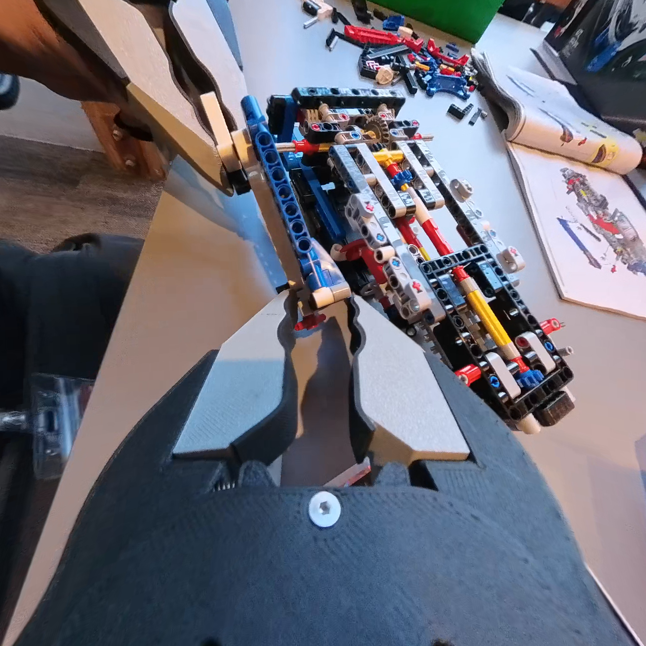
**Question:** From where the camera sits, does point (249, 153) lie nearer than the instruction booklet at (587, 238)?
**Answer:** Yep.

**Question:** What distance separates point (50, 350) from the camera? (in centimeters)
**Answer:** Close to 23.4 centimeters.

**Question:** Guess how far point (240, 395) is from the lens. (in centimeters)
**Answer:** Maybe 7.7 centimeters.

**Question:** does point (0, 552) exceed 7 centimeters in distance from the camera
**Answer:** Yep.

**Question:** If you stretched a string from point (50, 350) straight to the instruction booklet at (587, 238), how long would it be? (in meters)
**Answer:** About 0.547 meters apart.

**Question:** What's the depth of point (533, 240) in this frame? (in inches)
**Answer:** 11.1 inches, roughly.

